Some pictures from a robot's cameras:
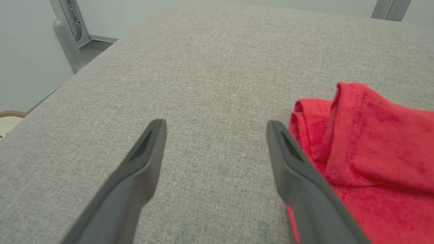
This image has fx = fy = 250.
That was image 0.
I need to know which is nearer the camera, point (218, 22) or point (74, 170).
Should be point (74, 170).
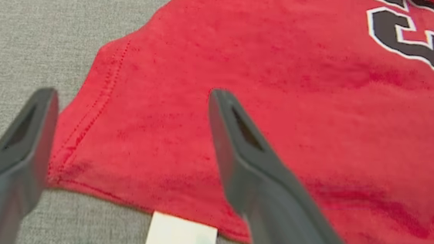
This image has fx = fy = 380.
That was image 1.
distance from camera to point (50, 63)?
Roughly 0.203 m.
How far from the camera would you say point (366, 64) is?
About 0.216 m from the camera.
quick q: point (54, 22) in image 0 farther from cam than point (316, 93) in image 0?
yes
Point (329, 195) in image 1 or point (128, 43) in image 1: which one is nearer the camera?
Point (329, 195) in image 1 is closer to the camera.
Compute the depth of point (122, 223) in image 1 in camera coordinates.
Around 0.156 m.
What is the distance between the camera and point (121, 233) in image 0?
Its depth is about 0.067 m.
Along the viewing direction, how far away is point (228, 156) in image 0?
Looks like 0.183 m.
